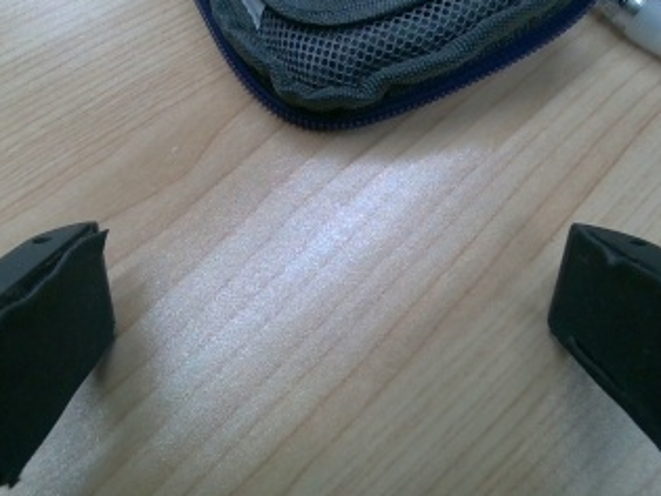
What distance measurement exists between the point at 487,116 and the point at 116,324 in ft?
0.341

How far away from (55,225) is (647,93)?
0.156 m

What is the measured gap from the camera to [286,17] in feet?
0.369

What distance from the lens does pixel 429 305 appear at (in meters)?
0.101

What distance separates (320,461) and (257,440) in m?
0.013

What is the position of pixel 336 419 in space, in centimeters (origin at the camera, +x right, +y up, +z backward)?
(0.1, -3.4, -9.0)

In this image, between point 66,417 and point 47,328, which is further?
point 66,417

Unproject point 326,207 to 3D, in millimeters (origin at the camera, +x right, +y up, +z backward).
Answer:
(-1, 10, -108)

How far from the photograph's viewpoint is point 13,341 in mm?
58

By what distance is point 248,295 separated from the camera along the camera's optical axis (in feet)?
0.324

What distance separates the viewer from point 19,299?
61 millimetres

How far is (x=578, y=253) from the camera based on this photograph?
80 mm

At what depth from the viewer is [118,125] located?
0.372ft

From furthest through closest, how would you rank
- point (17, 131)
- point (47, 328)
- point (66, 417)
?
point (17, 131), point (66, 417), point (47, 328)

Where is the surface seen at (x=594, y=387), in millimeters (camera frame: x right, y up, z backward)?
(54, -29, -97)

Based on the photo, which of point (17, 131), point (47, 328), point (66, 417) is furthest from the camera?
point (17, 131)

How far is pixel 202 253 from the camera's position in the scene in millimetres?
102

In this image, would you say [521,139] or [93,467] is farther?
[521,139]

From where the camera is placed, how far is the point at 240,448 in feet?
0.286

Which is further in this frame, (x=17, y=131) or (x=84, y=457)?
(x=17, y=131)

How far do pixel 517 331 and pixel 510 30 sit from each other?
0.067 meters

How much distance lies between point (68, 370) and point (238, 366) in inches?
1.27

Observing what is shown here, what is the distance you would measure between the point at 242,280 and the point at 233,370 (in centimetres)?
2.0
